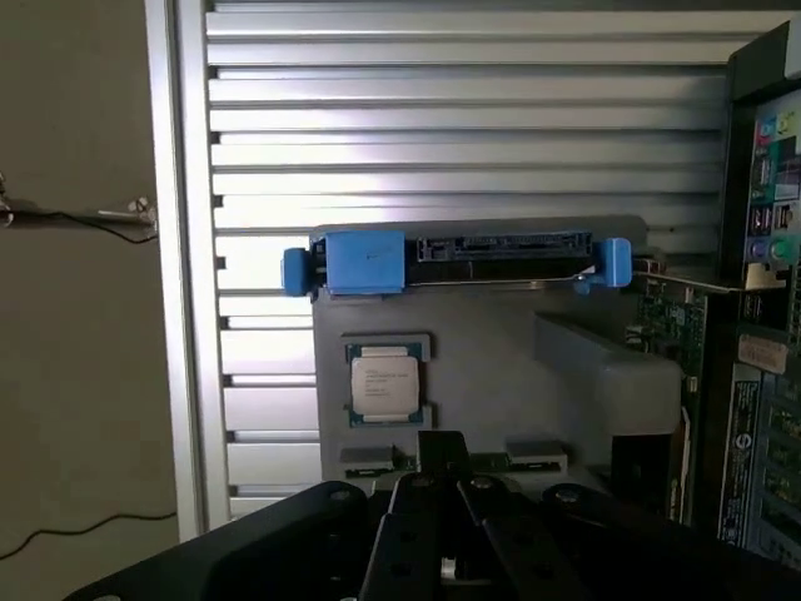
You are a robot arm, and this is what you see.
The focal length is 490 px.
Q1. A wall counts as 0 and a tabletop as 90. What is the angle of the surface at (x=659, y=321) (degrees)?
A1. 4°

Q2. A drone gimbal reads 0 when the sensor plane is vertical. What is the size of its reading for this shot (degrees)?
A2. 84°

